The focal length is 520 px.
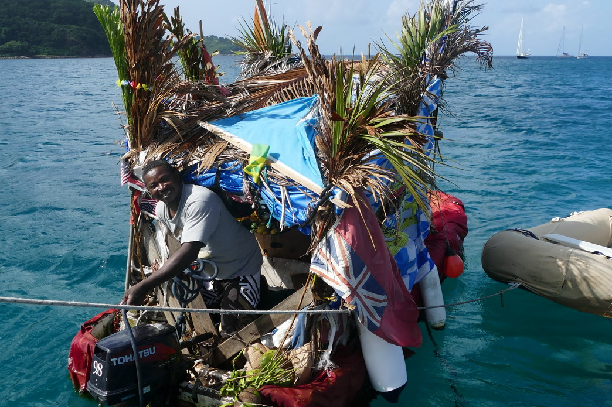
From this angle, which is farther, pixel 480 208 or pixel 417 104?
pixel 480 208

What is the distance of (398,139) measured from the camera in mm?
4965

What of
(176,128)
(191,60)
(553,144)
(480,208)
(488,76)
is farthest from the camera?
(488,76)

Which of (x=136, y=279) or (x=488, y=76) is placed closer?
(x=136, y=279)

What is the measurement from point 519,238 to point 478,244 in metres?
2.59

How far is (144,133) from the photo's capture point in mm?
5162

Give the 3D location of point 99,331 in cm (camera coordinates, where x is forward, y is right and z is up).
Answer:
(529, -204, -126)

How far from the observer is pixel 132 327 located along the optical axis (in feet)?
15.7

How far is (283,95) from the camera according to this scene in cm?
611

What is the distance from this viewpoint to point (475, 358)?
6.80 metres

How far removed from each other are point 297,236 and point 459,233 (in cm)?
334

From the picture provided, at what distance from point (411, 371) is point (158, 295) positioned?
10.3 ft

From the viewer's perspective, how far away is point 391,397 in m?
4.89

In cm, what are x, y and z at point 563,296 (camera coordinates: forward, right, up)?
(715, 361, -130)

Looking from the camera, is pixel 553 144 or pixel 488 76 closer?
pixel 553 144

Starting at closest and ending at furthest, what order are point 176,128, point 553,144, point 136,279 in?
point 176,128 → point 136,279 → point 553,144

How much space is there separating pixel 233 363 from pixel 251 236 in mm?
1179

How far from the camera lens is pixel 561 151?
1853 centimetres

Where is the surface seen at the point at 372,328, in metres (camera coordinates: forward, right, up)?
(4.53, 0.58, -1.09)

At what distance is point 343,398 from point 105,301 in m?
5.12

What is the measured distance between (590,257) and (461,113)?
21.1 metres

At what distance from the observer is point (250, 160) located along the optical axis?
180 inches

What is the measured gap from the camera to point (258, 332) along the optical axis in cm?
491
